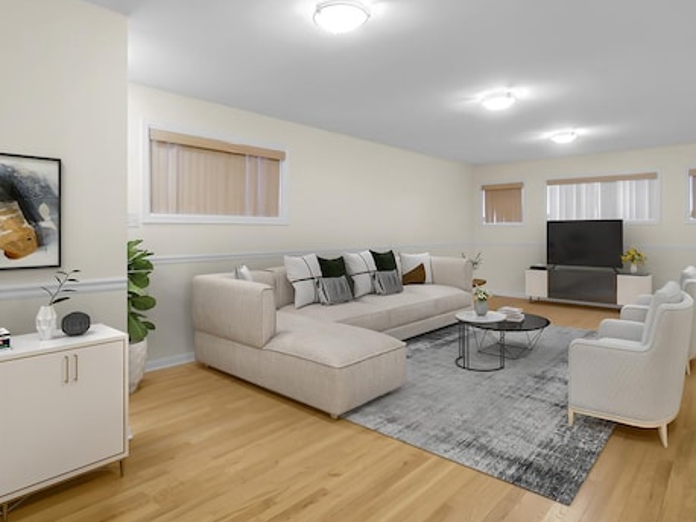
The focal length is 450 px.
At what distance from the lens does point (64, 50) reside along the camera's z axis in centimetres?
236

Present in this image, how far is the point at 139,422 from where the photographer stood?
2891mm

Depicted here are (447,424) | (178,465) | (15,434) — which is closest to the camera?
(15,434)

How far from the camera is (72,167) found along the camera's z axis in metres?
2.44

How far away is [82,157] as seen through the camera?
2.48 m

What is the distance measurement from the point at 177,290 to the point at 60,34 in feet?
7.70

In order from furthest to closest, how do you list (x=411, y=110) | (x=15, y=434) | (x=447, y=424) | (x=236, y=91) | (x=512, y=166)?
(x=512, y=166)
(x=411, y=110)
(x=236, y=91)
(x=447, y=424)
(x=15, y=434)

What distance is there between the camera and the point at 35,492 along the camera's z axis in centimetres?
211

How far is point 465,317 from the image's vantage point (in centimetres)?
422

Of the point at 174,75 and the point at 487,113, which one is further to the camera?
the point at 487,113

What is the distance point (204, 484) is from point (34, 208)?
1697mm

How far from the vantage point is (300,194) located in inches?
208

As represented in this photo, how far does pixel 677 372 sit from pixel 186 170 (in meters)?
3.97

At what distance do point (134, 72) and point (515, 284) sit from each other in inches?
284

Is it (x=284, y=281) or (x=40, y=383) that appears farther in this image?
(x=284, y=281)

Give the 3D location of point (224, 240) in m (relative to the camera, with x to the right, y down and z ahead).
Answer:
(-1.27, -0.22, 4.50)

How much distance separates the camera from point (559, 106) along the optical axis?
4.70 metres

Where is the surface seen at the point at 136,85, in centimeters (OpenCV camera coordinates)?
(-186, -154, 371)

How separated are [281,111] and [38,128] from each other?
8.94ft

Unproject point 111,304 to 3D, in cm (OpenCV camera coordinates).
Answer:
(-147, 26, 271)

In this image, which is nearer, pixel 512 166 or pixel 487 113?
pixel 487 113

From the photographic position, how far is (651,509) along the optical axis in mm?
2216

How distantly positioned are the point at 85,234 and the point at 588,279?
7.11 m
